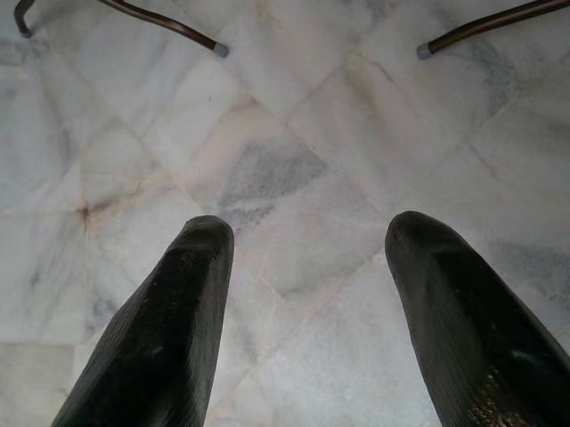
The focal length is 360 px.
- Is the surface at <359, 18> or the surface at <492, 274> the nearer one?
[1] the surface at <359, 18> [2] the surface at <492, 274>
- 2
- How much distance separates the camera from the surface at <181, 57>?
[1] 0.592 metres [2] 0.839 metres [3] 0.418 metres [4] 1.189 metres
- 2
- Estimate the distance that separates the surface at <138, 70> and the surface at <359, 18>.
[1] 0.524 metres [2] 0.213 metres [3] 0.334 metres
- 1
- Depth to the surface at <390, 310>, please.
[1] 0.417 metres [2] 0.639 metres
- 2
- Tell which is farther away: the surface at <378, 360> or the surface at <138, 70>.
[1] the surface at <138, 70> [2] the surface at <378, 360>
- 1
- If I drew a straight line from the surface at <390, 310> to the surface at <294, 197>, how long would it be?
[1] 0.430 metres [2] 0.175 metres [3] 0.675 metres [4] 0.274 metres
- 4
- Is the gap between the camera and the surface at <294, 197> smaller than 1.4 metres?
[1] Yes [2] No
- 1
